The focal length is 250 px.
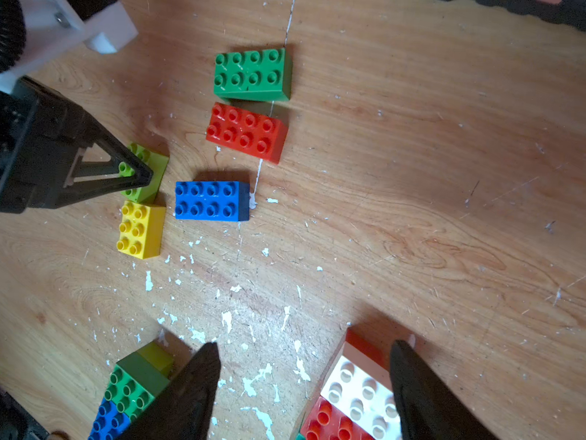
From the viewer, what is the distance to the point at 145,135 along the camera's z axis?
0.270m

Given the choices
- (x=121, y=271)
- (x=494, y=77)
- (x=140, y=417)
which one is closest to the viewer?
(x=140, y=417)

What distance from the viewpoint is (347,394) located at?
16.4cm

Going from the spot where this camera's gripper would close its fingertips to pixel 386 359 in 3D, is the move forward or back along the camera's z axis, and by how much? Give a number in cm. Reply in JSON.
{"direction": "forward", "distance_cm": 9.3}

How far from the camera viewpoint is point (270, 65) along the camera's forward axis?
200 millimetres

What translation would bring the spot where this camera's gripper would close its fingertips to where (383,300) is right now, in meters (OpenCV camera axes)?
(0.066, 0.011, 0.097)

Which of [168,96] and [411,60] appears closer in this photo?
[411,60]

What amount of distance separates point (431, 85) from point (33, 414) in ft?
1.861

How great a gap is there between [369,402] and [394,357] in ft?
0.286

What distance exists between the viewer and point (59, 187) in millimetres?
177

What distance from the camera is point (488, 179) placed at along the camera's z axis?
0.168 metres

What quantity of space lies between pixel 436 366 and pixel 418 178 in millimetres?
133

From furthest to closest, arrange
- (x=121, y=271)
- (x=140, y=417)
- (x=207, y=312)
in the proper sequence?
(x=121, y=271), (x=207, y=312), (x=140, y=417)

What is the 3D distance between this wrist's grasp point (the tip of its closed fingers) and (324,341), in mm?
125

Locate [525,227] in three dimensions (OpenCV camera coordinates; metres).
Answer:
(0.161, 0.005, 0.161)

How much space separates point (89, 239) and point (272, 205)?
0.232m

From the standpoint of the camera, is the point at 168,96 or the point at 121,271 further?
the point at 121,271

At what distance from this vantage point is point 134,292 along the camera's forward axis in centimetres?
27.9

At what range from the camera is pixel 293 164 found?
0.216 m

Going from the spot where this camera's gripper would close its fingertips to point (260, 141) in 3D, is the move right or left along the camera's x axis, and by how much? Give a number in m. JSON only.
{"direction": "left", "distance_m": 0.032}

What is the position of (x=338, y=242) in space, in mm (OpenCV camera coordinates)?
(39, 17, 204)

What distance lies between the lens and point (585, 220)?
5.92 inches

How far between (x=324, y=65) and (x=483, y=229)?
0.173 m

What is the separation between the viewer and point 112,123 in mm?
285

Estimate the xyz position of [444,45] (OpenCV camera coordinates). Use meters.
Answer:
(0.113, -0.121, 0.174)

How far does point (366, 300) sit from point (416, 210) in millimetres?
77
